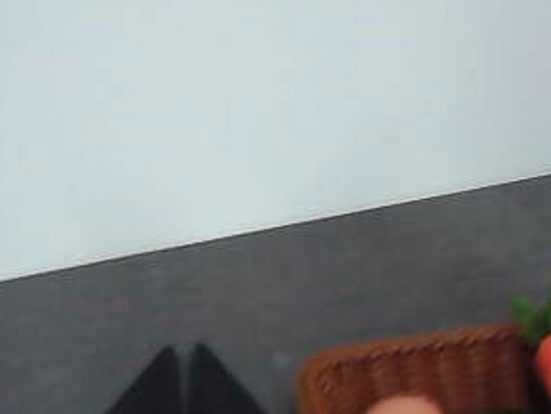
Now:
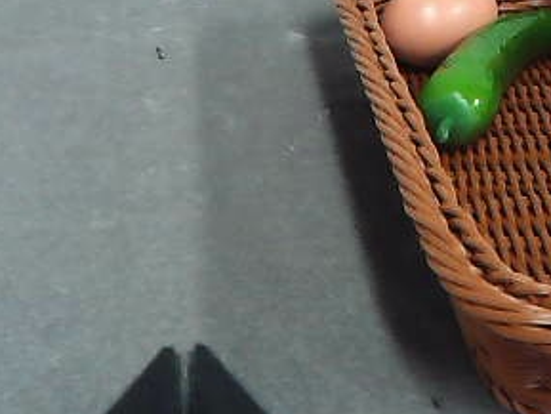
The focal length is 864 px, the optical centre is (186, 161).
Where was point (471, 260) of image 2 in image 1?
out of view
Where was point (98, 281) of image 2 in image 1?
out of view
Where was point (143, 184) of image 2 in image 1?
out of view
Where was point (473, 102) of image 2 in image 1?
out of view
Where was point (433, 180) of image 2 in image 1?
out of view
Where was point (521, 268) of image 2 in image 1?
out of view
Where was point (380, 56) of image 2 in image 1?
out of view
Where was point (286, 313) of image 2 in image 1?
out of view
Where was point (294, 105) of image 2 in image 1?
out of view
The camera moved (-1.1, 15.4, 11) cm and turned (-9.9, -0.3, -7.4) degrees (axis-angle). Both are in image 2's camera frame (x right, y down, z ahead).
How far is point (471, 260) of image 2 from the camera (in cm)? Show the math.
Match in image 1: out of view, so can't triangulate
Depth ≈ 22.5 cm
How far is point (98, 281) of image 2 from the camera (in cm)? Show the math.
Match in image 1: out of view, so can't triangulate
Depth ≈ 31.9 cm
